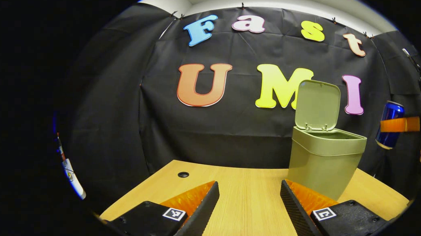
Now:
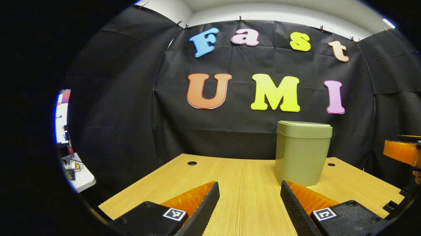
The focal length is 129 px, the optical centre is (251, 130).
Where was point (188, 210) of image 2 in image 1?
on the gripper
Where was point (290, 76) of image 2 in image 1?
[303, 68]
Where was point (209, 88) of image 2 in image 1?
[204, 80]
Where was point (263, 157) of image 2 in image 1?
[269, 165]
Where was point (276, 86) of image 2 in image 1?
[287, 79]
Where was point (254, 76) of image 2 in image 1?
[259, 67]
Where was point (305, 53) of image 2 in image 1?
[318, 43]
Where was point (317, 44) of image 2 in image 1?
[331, 35]
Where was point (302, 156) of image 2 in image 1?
[328, 178]
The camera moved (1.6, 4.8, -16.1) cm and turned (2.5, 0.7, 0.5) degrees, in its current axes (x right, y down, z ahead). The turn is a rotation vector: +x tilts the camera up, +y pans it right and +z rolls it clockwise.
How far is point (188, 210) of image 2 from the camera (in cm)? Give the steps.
Same point in image 1: it moves with the camera, so can't triangulate
Estimated depth ≈ 7.5 cm
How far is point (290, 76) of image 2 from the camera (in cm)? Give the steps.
Same point in image 1: (303, 68)
Lens distortion: too large to triangulate
Estimated depth ≈ 84.9 cm
